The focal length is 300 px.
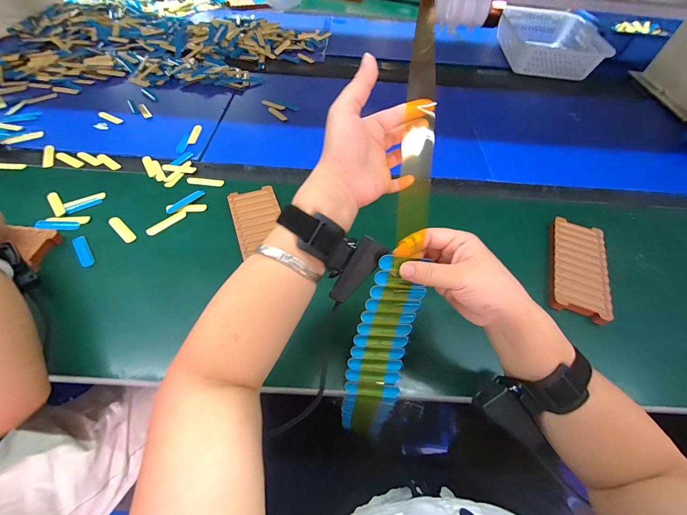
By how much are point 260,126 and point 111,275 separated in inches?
15.77

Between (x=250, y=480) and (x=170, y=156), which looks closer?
(x=250, y=480)

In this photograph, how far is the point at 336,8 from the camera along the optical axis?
121.4cm

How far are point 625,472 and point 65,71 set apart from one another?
1.160 metres

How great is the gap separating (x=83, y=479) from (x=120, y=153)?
1.723 ft

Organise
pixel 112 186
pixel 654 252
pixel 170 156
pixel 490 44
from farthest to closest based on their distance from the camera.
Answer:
pixel 490 44, pixel 654 252, pixel 170 156, pixel 112 186

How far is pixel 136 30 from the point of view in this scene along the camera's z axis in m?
0.833

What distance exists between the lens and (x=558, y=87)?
90.9 cm

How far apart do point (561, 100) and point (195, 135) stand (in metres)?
1.035

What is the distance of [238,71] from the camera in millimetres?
751

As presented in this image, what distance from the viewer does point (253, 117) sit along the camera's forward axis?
649 mm

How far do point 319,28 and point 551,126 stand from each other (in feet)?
2.648

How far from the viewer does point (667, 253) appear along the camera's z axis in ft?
1.991

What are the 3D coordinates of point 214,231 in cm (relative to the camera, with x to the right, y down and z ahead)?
(-20.2, -4.1, 47.0)

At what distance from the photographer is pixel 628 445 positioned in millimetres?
271

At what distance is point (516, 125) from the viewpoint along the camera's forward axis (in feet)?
3.439

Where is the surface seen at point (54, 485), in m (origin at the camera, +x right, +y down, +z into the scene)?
(-0.400, 0.315, 0.417)

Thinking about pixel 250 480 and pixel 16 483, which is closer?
pixel 250 480

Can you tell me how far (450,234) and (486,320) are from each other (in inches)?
3.43

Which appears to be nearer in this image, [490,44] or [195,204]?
[195,204]

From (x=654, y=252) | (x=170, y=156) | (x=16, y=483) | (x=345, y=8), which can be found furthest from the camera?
(x=345, y=8)

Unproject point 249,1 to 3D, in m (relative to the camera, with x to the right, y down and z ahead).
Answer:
(-0.335, -0.906, 1.069)

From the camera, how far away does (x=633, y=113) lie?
0.819 metres
